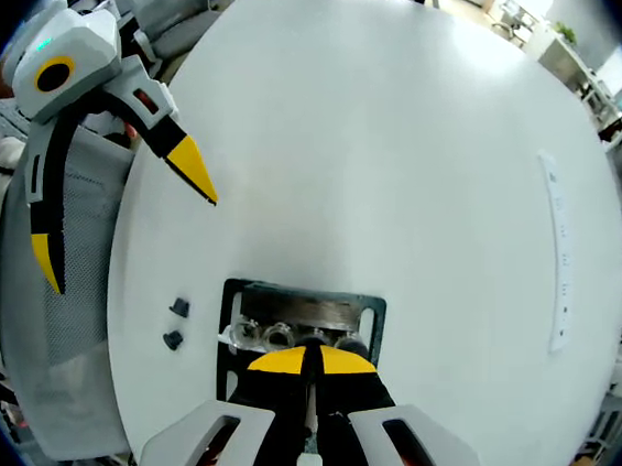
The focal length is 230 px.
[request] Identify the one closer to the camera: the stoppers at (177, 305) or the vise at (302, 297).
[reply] the vise
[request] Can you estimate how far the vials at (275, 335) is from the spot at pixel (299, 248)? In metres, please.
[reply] 0.081 metres
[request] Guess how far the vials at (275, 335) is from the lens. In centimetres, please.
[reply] 13.9 centimetres
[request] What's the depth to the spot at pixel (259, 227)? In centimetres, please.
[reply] 20.3 centimetres
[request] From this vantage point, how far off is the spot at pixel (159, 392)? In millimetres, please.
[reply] 170 millimetres
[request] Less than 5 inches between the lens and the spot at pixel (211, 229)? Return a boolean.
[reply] false
